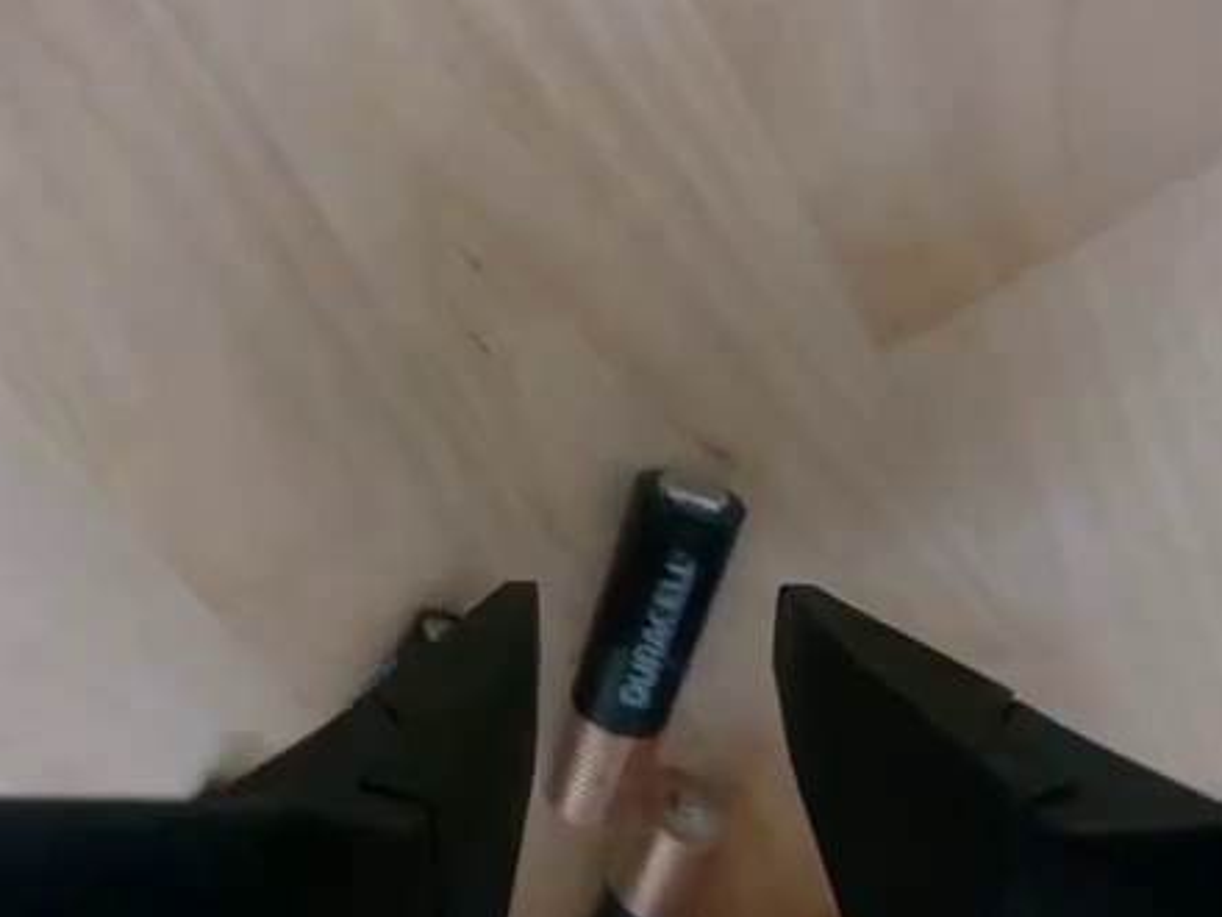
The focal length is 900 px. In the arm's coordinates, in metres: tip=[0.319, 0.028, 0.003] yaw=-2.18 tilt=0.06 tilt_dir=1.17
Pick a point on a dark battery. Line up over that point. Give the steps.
Dark battery: pixel (648, 637)
Spot straight below the gripper: (668, 607)
Gap right in the image: about -0.002 m
Gap up in the image: about -0.005 m
Image right, in the arm's axes = (cos(yaw), sin(yaw)) = (cos(-2.18), sin(-2.18)) = (-0.572, -0.820)
Image up, in the arm's axes = (-sin(yaw), cos(yaw)) = (0.820, -0.572)
Move = gap right * image right + gap up * image up = -0.002 * (-0.572, -0.820) + (-0.005) * (0.820, -0.572) = (-0.003, 0.004) m
New position = tip + move = (0.319, 0.028) + (-0.003, 0.004) = (0.316, 0.032) m
Length of the move = sqrt((-0.003)^2 + 0.004^2) = 0.005 m
Lined up to begin with (within 0.02 m)? 0.005 < 0.02, so yes
